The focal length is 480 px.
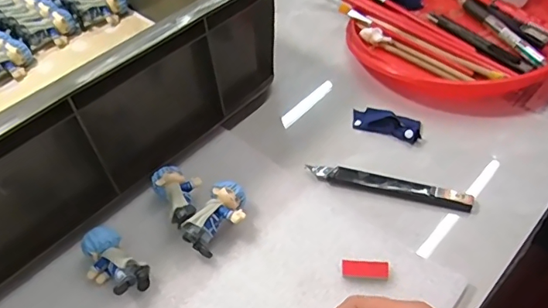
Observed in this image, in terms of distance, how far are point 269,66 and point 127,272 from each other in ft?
0.819

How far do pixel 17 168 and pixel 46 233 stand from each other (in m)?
0.078

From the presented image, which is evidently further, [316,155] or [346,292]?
[316,155]

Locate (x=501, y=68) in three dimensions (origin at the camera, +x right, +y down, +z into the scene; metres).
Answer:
(0.230, -0.085, 0.482)

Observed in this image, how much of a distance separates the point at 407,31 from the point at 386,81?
0.255 feet

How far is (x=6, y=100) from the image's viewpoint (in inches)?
20.92

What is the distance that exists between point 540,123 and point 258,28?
0.278 metres

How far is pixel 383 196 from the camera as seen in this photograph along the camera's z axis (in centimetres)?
39.8

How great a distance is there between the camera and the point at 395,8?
1.840ft

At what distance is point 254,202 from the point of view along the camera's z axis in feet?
1.327

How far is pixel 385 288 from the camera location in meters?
0.340

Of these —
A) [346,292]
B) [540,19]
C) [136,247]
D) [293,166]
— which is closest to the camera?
[346,292]

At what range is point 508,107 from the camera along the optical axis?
462 mm

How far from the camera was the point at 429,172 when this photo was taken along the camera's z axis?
0.416 meters

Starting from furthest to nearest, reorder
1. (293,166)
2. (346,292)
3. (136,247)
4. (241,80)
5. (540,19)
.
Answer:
(540,19)
(241,80)
(293,166)
(136,247)
(346,292)

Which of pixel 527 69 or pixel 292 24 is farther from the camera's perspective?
pixel 292 24

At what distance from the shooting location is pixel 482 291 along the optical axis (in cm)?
33.5

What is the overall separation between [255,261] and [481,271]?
17.2cm

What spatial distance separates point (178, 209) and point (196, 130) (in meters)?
0.101

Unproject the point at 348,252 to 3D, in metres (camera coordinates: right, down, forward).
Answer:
(0.058, 0.077, 0.363)

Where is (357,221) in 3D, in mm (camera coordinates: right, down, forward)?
(68, 56, 384)

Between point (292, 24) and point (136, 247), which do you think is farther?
point (292, 24)

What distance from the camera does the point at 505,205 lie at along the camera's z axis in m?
0.384
